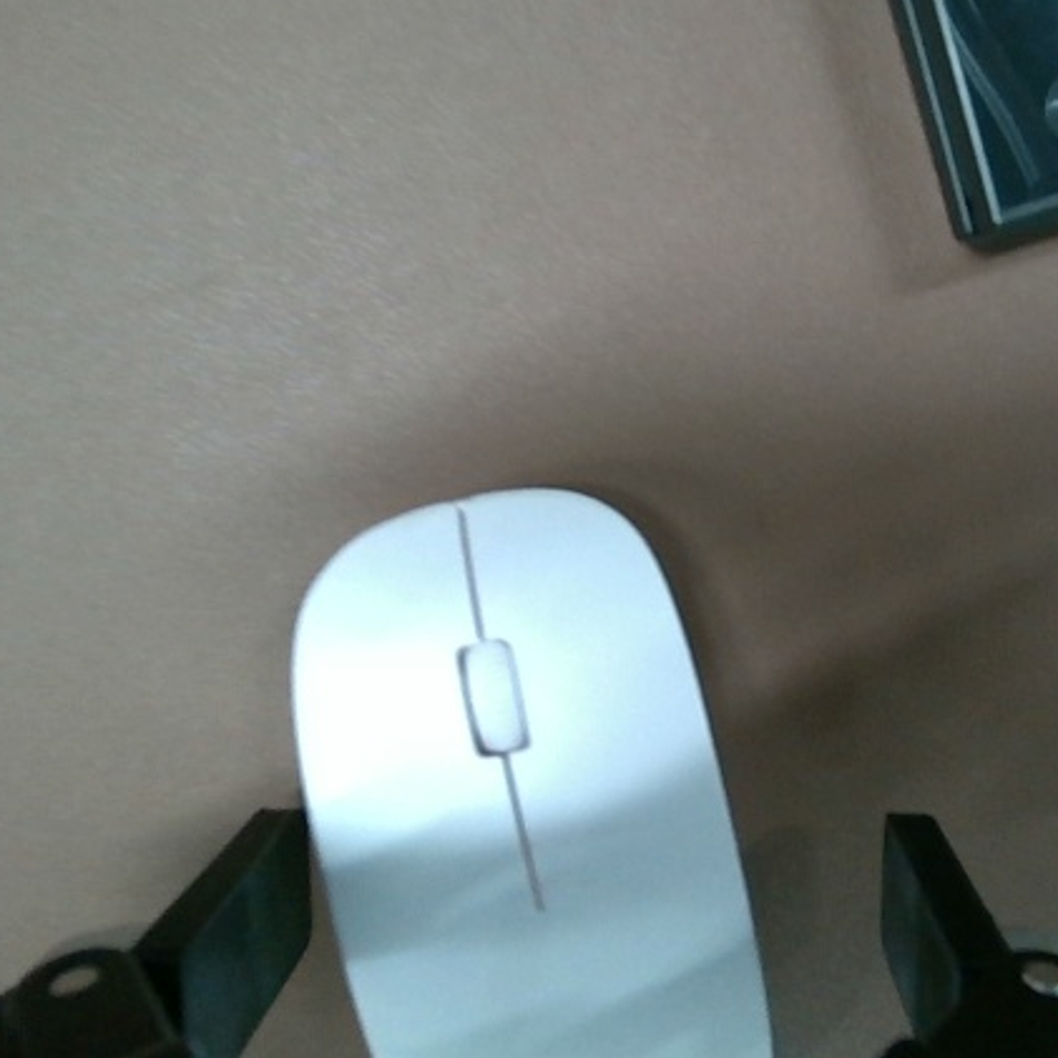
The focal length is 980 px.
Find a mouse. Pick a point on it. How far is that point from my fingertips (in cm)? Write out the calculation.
Where the fingertips would meet: pixel (597, 836), depth ~ 16.4 cm
Mouse: pixel (513, 782), depth ~ 13.2 cm
Ahead = object depth - fingertip depth = 13.2 - 16.4 = -3.2 cm
Right of the fingertips ~ -0.9 cm
Down from the fingertips ~ -2.0 cm
Total distance = sqrt(ahead**2 + right**2 + down**2) = sqrt((-3.2)**2 + (-0.9)**2 + (-2.0)**2) = 3.9 cm
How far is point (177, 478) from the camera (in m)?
0.15
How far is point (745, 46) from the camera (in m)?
0.15
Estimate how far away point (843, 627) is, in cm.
15.9
